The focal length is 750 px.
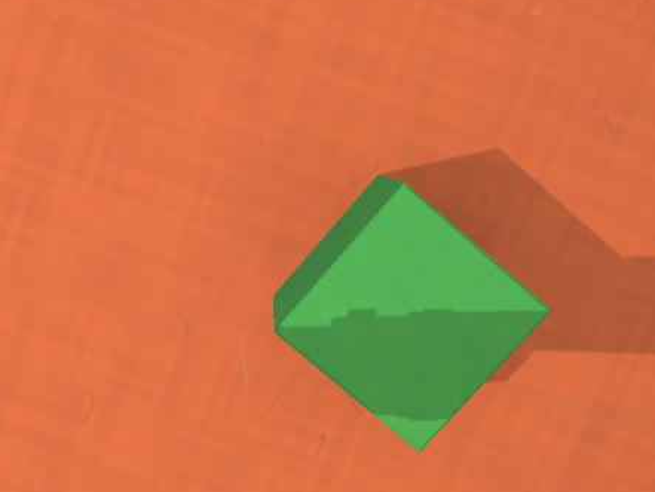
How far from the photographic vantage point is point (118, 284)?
0.22 meters

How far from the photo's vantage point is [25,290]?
21.6 cm

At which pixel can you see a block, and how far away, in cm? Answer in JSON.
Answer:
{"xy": [404, 311], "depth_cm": 17.7}

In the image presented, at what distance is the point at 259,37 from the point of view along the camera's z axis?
21.2 centimetres

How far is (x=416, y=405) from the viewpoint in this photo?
0.18 m

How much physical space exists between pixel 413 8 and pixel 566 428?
0.432ft

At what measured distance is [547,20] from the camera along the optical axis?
0.22 metres

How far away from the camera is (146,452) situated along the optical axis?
225mm

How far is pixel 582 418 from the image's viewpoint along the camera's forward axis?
233mm

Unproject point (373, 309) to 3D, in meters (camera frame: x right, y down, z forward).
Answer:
(0.010, 0.015, 0.177)

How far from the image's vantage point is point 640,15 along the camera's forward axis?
0.22 meters

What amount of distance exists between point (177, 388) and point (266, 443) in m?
0.03

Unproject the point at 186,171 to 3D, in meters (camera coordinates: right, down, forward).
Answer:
(-0.041, -0.021, 0.215)
